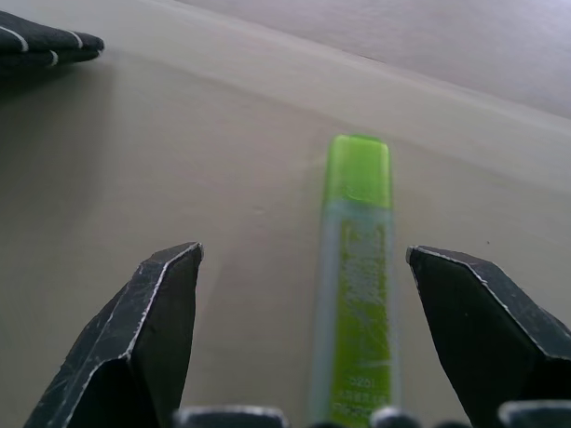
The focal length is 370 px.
closest to lens, point column 353, row 234 or point column 193, row 84 ... point column 353, row 234
the highlighter at column 357, row 289-point column 499, row 327 closer to camera ... point column 499, row 327
estimated depth of point column 249, row 17 (mm) ... 190
Euclidean point column 302, row 306–the highlighter at column 357, row 289 (mm) ... 19
distance camera to point column 391, row 267 (mm) ... 115
